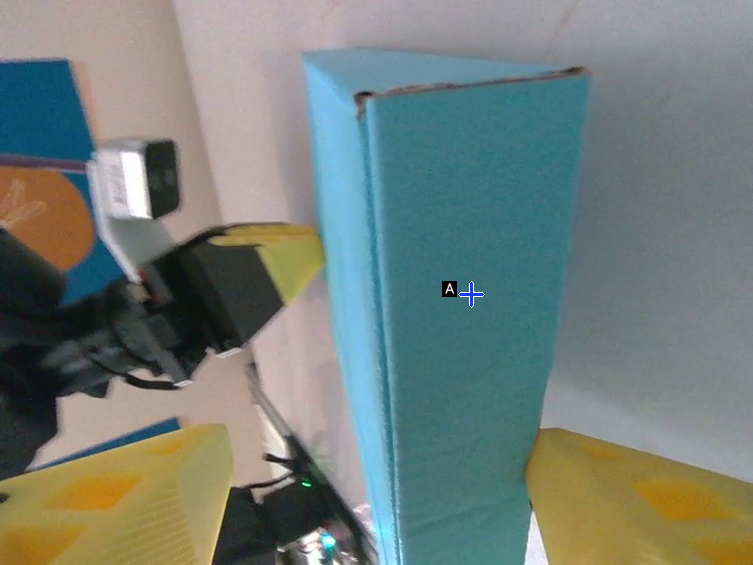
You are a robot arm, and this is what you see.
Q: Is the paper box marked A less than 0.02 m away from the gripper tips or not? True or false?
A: False
